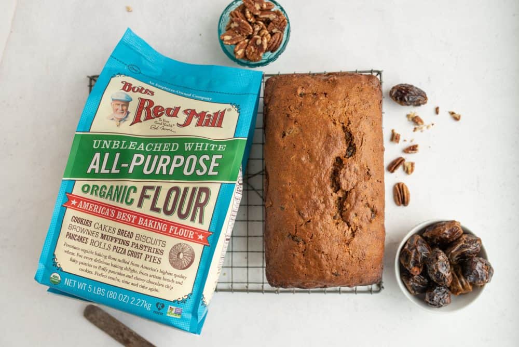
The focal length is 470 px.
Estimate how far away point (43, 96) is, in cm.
59.5
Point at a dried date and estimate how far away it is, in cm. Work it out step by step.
Position in the image: (443, 232)
Edge pixels: (423, 237), (462, 229)
Span in the image = √((462 − 423)² + (237 − 229)²) = 40 px
True span ≈ 4.4 cm
Depth = focal length × true span ÷ span in the image = 470 × 4.4 ÷ 40 = 51.7 cm
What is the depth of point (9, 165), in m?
0.593
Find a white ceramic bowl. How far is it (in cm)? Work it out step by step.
Position in the image: (420, 297)
Edge pixels: (407, 234), (459, 309)
Span in the image = √((459 − 407)² + (309 − 234)²) = 91 px
True span ≈ 10.3 cm
Depth = focal length × true span ÷ span in the image = 470 × 10.3 ÷ 91 = 53.2 cm
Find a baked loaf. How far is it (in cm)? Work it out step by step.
Position in the image: (323, 181)
Edge pixels: (323, 75), (323, 287)
Span in the image = 287 − 75 = 212 px
True span ≈ 21.7 cm
Depth = focal length × true span ÷ span in the image = 470 × 21.7 ÷ 212 = 48.1 cm
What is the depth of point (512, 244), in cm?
56.9
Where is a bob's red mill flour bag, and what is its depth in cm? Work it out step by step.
Position in the image: (151, 185)
Edge pixels: (118, 307), (187, 64)
Span in the image = √((187 − 118)² + (307 − 64)²) = 253 px
True span ≈ 26.0 cm
Depth = focal length × true span ÷ span in the image = 470 × 26.0 ÷ 253 = 48.3 cm
